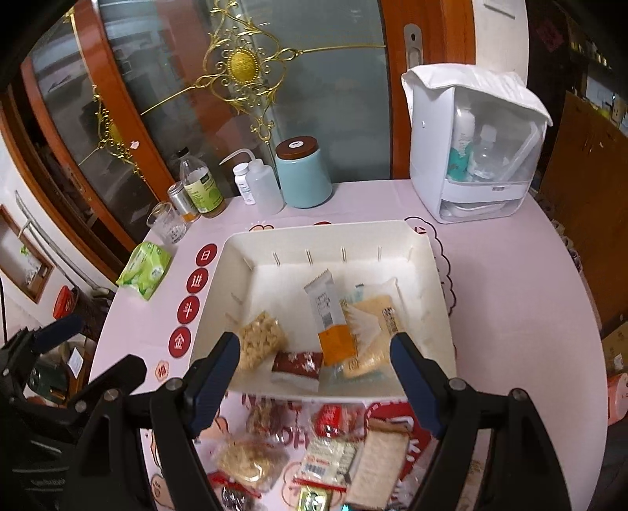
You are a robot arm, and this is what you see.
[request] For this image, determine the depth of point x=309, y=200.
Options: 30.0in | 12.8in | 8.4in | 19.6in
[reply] 19.6in
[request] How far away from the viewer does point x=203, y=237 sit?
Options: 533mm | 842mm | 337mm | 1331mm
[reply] 533mm
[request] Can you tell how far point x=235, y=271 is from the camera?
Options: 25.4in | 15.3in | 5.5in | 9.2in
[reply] 15.3in
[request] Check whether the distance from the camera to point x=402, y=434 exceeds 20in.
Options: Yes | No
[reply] No
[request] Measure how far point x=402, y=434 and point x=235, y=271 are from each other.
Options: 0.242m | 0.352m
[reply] 0.352m
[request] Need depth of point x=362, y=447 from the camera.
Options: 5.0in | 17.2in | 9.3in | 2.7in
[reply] 9.3in
